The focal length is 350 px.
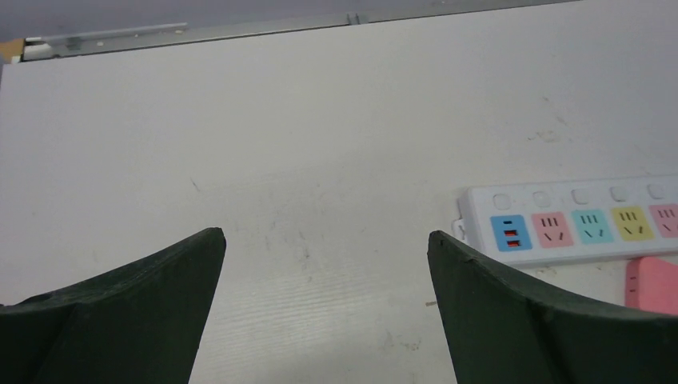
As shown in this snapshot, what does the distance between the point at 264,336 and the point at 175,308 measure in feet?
0.703

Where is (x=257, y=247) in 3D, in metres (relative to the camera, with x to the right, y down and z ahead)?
(-0.076, 0.049, 0.329)

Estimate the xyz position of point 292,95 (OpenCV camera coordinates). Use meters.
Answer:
(-0.052, -0.116, 0.398)

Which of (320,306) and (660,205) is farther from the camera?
(660,205)

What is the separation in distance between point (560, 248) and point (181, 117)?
40.5cm

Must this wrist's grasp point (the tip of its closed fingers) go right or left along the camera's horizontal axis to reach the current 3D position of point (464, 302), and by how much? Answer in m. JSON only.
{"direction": "right", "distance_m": 0.044}

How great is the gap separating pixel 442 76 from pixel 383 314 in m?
0.291

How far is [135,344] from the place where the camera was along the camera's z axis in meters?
0.085

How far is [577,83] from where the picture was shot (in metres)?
0.437

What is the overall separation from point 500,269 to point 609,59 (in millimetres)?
521

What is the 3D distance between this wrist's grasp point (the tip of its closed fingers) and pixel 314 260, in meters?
0.185

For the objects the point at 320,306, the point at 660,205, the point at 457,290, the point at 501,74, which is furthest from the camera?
the point at 501,74

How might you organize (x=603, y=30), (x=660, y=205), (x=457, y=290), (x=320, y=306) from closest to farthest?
(x=457, y=290)
(x=320, y=306)
(x=660, y=205)
(x=603, y=30)

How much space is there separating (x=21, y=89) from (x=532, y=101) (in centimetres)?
58.9

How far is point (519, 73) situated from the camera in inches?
17.17

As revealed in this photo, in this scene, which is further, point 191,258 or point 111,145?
point 111,145

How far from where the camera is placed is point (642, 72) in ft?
1.484

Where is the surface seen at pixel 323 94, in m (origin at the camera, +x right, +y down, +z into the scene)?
(-0.016, -0.119, 0.403)

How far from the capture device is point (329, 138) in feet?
1.247

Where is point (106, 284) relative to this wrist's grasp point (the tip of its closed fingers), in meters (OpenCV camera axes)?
(-0.052, 0.005, -0.065)

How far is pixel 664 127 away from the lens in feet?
1.378

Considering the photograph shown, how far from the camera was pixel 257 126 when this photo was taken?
0.380 m

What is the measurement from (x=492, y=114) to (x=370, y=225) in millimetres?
206

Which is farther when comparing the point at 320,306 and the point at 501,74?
the point at 501,74

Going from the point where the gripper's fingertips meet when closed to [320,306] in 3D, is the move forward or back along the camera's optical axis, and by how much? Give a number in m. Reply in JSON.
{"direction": "forward", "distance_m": 0.164}

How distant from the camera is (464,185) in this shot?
37.0cm

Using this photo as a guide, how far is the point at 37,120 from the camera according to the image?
364 millimetres
